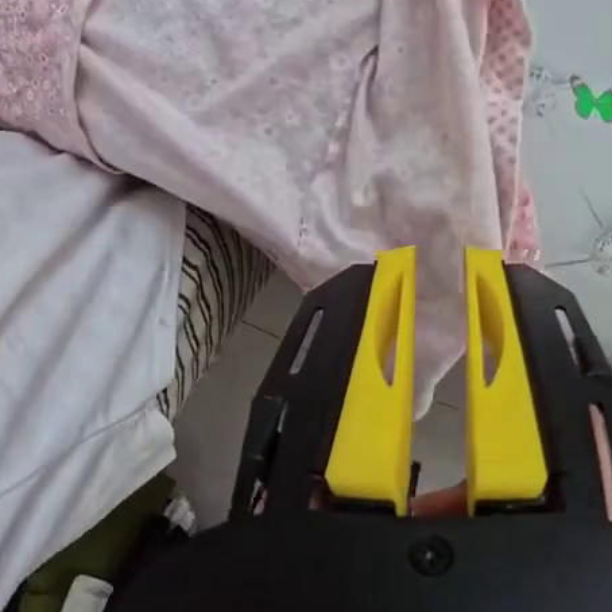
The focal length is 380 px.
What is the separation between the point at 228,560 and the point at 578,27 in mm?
277

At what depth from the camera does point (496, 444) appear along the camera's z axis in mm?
60

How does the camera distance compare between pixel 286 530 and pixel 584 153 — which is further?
pixel 584 153

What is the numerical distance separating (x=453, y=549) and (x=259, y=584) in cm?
2.8

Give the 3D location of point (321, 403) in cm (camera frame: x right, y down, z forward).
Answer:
(0.3, 2.0, 7.7)

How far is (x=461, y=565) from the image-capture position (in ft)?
0.143

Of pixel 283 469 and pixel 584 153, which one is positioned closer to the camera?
pixel 283 469

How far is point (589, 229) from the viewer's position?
0.187 meters

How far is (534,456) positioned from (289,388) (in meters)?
0.051

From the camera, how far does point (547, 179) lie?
0.185 meters

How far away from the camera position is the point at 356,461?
0.066m

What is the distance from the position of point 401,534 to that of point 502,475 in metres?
0.021

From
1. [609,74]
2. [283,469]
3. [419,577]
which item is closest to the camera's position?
[419,577]

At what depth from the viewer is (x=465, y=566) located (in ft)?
0.142

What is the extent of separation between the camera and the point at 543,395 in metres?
0.063

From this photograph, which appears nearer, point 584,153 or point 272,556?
point 272,556

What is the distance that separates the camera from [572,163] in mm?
176

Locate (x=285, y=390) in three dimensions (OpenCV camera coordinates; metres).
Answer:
(-0.005, 0.018, 0.081)

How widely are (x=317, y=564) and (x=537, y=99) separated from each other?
238mm

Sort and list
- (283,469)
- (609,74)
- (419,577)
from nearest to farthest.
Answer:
(419,577), (283,469), (609,74)

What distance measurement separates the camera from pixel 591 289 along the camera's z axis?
20.0 cm

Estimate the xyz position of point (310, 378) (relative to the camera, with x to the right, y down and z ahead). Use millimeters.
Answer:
(1, 15, 82)

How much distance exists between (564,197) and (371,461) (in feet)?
0.687
